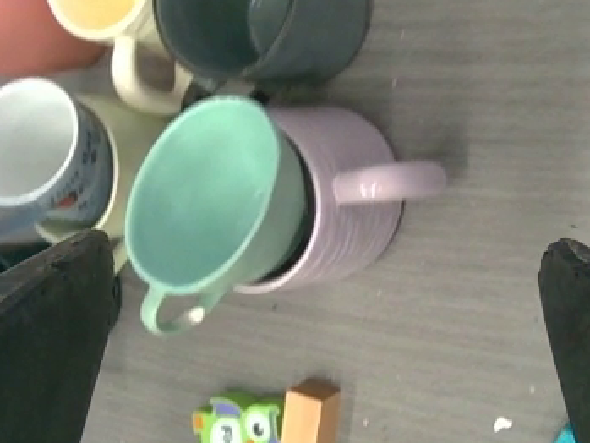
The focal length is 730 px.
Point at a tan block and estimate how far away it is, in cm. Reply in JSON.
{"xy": [310, 401], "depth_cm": 42.4}
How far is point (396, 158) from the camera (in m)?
0.42
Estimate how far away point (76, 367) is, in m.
0.13
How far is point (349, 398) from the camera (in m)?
0.44
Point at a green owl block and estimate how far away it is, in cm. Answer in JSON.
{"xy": [240, 420], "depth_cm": 45.4}
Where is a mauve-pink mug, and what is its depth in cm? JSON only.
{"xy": [366, 183], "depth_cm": 34.2}
